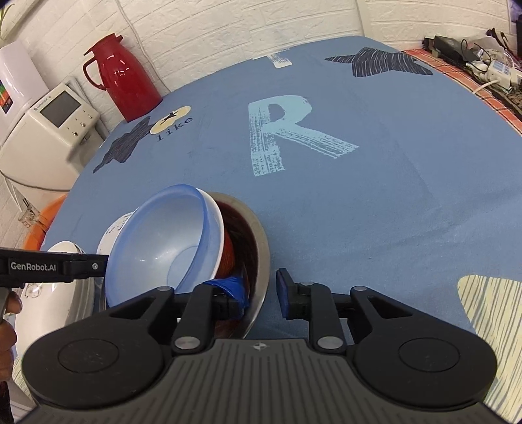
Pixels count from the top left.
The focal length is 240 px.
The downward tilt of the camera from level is 46 degrees.
